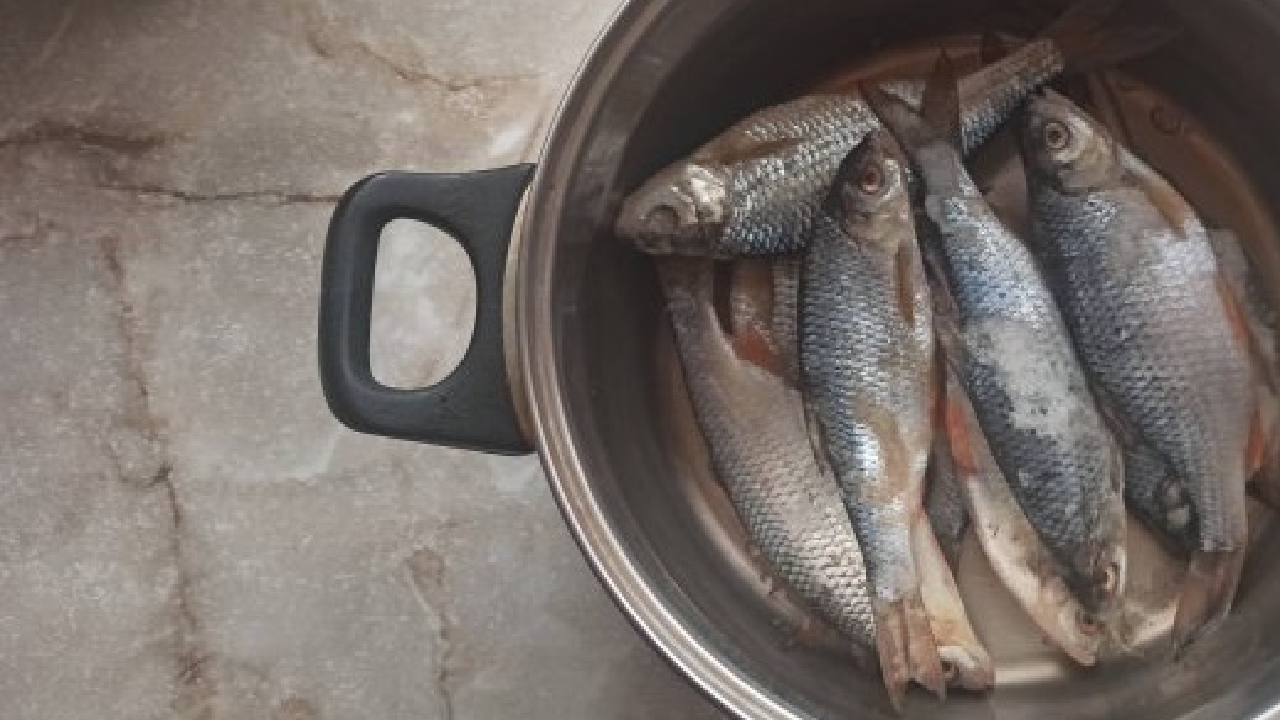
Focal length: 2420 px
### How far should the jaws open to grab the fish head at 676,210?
Around 2.3 cm

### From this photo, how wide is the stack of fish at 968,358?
Around 17.4 cm

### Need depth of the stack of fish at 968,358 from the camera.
Around 63.2 cm

